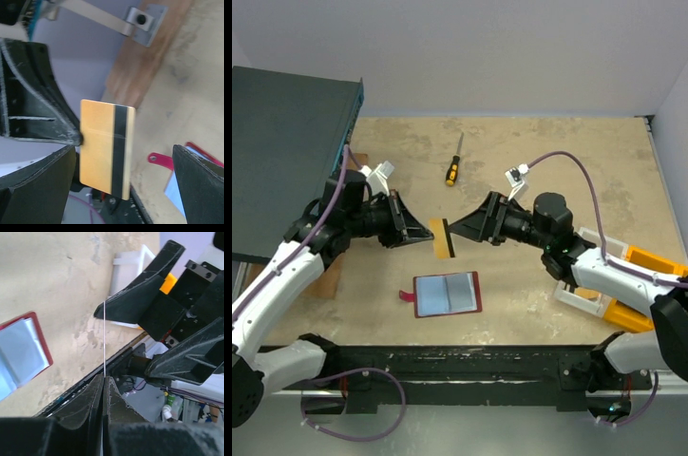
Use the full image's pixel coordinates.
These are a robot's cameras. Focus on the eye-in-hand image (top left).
1. Are the gripper and the gold credit card @ (105, 146) aligned to within 0.61 in?
A) No
B) Yes
A
